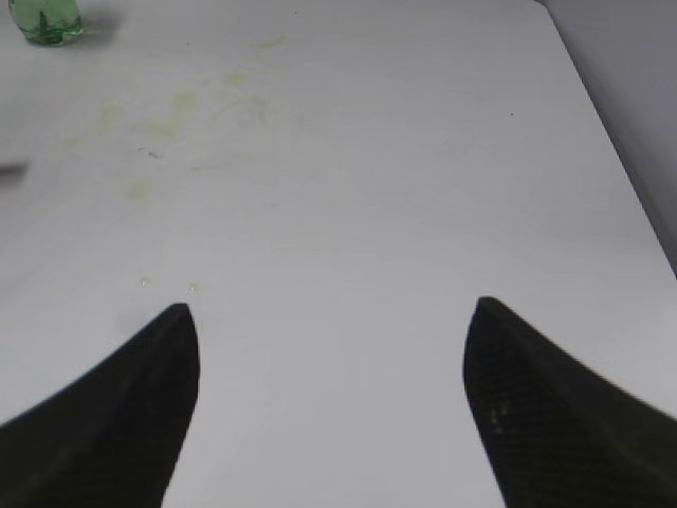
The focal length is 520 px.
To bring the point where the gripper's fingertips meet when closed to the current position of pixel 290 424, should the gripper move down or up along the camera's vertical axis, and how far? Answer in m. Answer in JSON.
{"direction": "down", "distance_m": 0.086}

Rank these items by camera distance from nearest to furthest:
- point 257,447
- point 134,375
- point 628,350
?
point 134,375 → point 257,447 → point 628,350

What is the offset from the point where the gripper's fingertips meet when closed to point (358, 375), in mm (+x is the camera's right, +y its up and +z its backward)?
(12, -63, -205)

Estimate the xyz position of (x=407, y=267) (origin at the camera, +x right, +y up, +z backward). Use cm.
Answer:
(4.9, -2.4, -37.9)

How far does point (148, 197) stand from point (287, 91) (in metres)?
0.170

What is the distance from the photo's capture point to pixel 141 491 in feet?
0.288

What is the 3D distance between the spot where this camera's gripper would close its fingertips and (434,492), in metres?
0.209

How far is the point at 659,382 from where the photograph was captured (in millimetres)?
333

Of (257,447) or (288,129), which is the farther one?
(288,129)

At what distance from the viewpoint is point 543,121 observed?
48.5 centimetres

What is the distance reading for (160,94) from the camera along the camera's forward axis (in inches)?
18.92

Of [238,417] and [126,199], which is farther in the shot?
[126,199]

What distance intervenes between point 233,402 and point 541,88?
412 mm

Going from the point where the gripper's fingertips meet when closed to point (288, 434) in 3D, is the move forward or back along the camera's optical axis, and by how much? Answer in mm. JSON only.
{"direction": "forward", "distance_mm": 181}

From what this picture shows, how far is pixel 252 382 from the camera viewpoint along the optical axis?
32.0cm

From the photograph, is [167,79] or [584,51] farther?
[584,51]

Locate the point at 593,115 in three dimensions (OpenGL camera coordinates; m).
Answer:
(0.238, 0.112, -0.493)

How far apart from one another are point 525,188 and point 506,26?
247 mm

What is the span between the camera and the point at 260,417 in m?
0.308

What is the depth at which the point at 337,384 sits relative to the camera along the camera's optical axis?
32.2 centimetres

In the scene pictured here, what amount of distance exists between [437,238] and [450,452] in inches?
6.11

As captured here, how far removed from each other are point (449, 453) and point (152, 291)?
216 mm

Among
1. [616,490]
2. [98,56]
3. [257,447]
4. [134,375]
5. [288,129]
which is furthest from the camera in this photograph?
[98,56]

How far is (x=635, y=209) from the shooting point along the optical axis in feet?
1.391

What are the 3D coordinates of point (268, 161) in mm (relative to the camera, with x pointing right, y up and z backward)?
(-61, 62, -436)

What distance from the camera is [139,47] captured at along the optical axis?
1.721 feet

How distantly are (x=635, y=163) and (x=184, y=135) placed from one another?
40.3 cm
